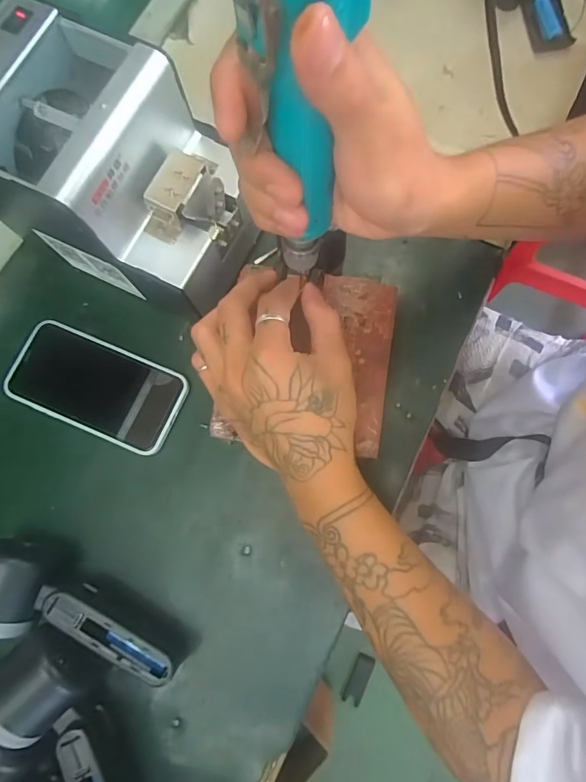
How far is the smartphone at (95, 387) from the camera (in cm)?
38.4
